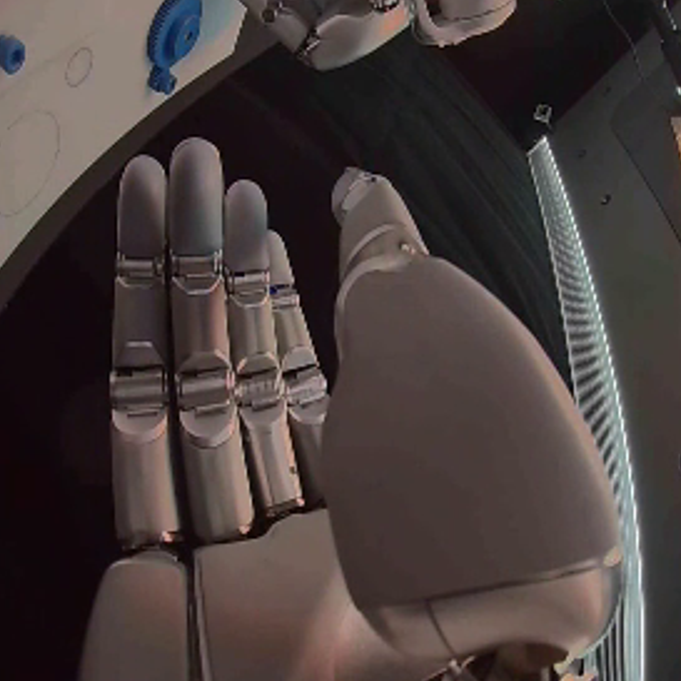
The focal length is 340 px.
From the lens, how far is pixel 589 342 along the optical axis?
66.89 inches

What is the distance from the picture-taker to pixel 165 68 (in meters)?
0.240

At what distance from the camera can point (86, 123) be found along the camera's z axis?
19.4 cm

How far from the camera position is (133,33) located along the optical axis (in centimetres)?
18.3

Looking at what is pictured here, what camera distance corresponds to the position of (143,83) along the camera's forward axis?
0.777 feet

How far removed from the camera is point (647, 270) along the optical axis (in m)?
1.428

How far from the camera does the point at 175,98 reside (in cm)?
32.7

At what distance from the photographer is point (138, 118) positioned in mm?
263

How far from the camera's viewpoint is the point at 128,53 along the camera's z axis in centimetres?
19.2
